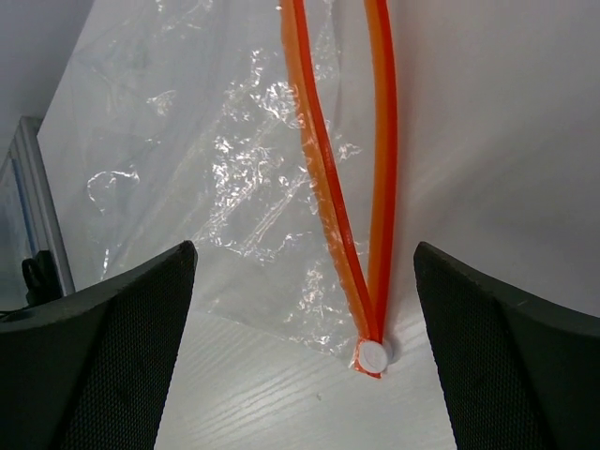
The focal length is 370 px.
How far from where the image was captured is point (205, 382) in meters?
0.280

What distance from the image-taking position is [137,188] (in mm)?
333

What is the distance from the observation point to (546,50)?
0.491ft

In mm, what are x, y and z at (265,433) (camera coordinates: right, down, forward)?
(-26, 156, 240)

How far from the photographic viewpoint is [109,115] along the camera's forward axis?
0.365 meters

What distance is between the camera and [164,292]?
0.358 ft

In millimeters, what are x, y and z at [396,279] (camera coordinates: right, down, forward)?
(48, 37, 186)

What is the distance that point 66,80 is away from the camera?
438mm

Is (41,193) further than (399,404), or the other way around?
(41,193)

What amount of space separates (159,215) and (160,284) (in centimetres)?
22.4

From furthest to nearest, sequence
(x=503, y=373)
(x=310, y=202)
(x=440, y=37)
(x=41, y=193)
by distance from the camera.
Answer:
(x=41, y=193), (x=310, y=202), (x=440, y=37), (x=503, y=373)

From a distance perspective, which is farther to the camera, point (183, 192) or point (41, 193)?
point (41, 193)

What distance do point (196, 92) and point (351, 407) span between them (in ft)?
0.813

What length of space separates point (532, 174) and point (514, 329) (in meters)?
0.100

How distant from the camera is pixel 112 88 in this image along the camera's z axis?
14.30 inches

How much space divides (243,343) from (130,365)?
17.7 cm

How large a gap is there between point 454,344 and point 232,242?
0.186 m

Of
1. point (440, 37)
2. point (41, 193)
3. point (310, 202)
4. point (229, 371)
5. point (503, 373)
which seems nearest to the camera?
point (503, 373)

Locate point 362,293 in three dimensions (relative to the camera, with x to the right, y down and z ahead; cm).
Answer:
(3.1, 4.5, 19.1)

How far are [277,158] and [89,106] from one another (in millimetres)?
279

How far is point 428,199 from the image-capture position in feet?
0.580

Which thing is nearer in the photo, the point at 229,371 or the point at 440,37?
the point at 440,37

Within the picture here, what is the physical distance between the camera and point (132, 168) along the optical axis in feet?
1.106
